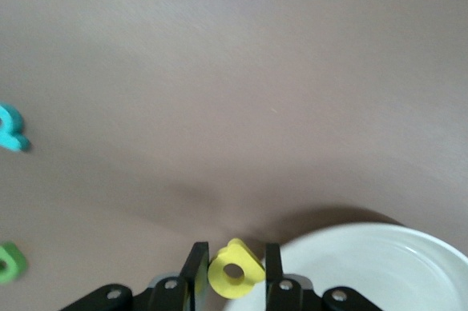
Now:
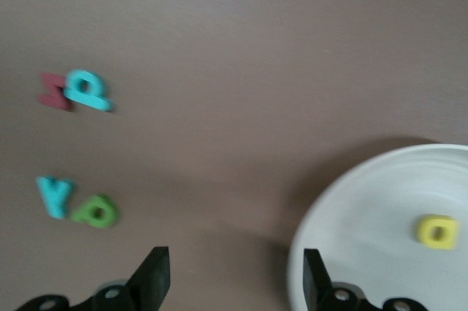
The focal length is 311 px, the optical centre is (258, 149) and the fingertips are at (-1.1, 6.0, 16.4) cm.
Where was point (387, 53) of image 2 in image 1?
[337, 118]
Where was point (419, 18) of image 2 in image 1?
[373, 85]
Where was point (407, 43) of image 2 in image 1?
[358, 109]
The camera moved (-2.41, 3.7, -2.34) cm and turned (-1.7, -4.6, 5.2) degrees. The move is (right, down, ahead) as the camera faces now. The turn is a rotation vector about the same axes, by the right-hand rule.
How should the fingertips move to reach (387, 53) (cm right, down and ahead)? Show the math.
Same point in image 1: (337, 118)
Lens distortion: small
Without the rotation = (337, 118) rotated by (1.7, 4.6, -5.2) degrees = (361, 99)
Shift in y = 99 - 53 = 46 px
Pixels from centre = 99 - 149 = -50 px
Depth = (focal length * move down - pixels from centre * move ahead) / shift = (311 * 3.7 - (-50) * (-2.34)) / 46 = (1150.7 - 117) / 46 = 1033.7 / 46 = 22.5 cm
Right of the camera = (x - centre x) * depth / focal length = (387 - 258) * 22.5 / 311 = 9.3 cm
Down from the camera = (y - centre y) * depth / focal length = (53 - 149) * 22.5 / 311 = -6.9 cm
From the fingertips = (right, down, depth) - fingertips = (9.3, -6.9, 22.5) - (-1.1, 6.0, 16.4) = (10.4, -12.9, 6.1) cm
Would closing now pinch that exact spot? no
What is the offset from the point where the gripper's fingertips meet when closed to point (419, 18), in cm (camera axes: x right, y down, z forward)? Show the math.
Same point in image 1: (373, 85)
Lens distortion: small
Without the rotation = (373, 85) rotated by (1.7, 4.6, -5.2) degrees = (396, 61)
Shift in y = 61 - 18 = 43 px
Pixels from centre = 61 - 149 = -88 px
Depth = (focal length * move down - pixels from centre * move ahead) / shift = (311 * 3.7 - (-88) * (-2.34)) / 43 = (1150.7 - 205.92) / 43 = 944.78 / 43 = 22.0 cm
Right of the camera ~ 11.5 cm
Down from the camera ~ -9.4 cm
From the fingertips = (right, down, depth) - fingertips = (11.5, -9.4, 22.0) - (-1.1, 6.0, 16.4) = (12.6, -15.4, 5.6) cm
Would closing now pinch that exact spot? no
